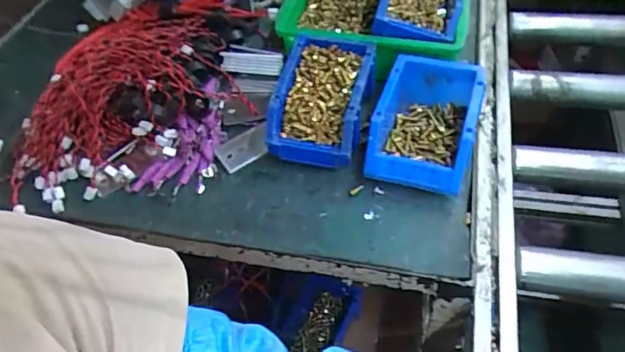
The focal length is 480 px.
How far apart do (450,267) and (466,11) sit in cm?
34.1

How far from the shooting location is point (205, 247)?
537mm

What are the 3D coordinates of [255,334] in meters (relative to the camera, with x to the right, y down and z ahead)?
(-0.045, 0.127, 0.385)

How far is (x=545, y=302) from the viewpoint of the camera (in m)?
1.089

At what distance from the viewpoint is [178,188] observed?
55.6cm

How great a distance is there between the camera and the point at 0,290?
0.202 m

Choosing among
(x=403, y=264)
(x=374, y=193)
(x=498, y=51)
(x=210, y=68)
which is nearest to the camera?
(x=403, y=264)

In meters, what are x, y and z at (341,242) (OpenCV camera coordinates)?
(0.031, 0.071, 0.509)

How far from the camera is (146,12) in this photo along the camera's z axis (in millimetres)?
748

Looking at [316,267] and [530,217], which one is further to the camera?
[530,217]

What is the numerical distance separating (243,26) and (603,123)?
0.737 metres

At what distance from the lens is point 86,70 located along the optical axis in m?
0.589

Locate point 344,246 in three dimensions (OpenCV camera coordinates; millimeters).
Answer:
(34, 75, 505)

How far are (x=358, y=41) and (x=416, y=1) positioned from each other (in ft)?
0.510

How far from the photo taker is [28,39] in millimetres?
796

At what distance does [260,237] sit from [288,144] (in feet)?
0.361

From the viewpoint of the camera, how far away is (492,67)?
71.3 centimetres

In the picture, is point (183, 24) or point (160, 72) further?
point (183, 24)

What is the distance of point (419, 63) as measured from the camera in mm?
572

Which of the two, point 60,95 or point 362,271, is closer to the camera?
point 362,271

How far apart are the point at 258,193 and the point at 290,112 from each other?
0.331ft

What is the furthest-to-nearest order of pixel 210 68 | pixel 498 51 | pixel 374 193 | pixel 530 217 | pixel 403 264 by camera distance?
pixel 530 217 → pixel 498 51 → pixel 210 68 → pixel 374 193 → pixel 403 264

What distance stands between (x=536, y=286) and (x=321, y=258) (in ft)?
0.791
